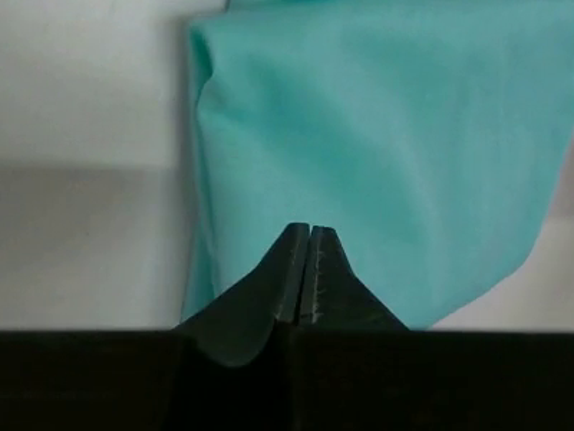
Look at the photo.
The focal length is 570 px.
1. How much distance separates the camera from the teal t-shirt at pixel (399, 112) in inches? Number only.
8.8
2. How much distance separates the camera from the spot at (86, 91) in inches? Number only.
7.0
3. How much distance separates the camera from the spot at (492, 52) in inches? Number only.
9.3
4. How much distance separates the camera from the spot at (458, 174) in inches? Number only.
10.6
